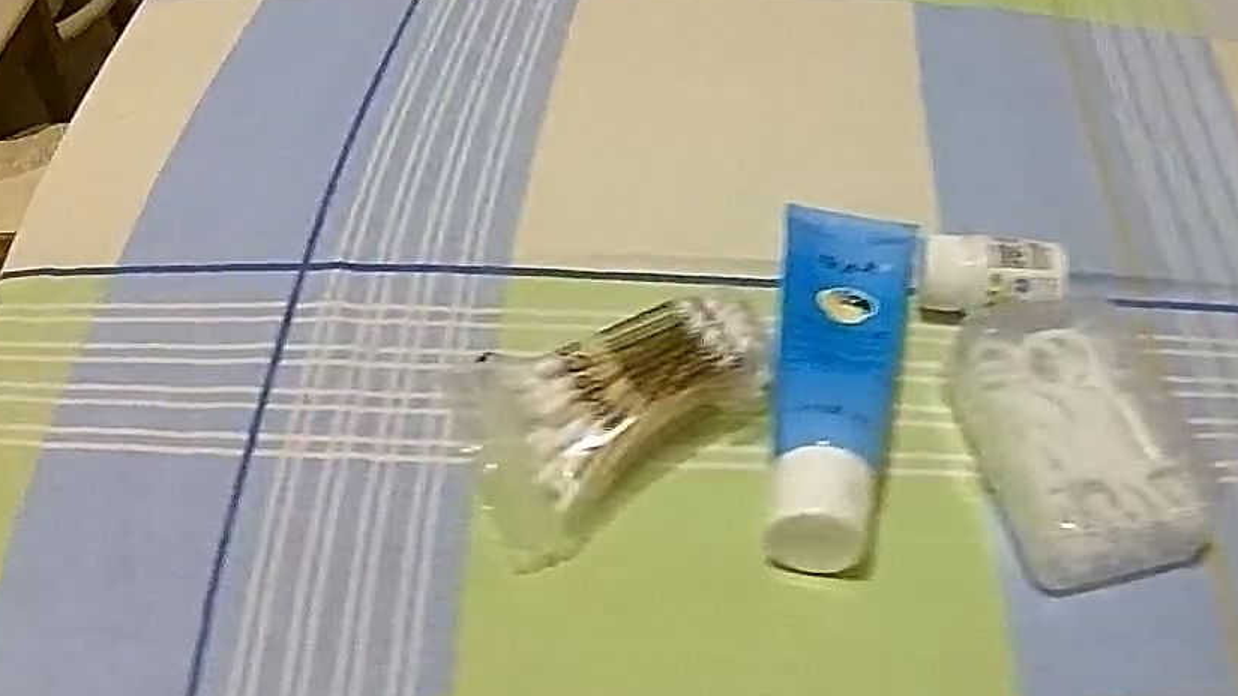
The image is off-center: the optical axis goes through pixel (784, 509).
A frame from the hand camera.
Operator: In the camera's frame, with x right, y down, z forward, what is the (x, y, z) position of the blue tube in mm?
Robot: (29, -62, 356)
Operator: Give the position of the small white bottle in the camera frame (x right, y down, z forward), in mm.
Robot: (65, -58, 345)
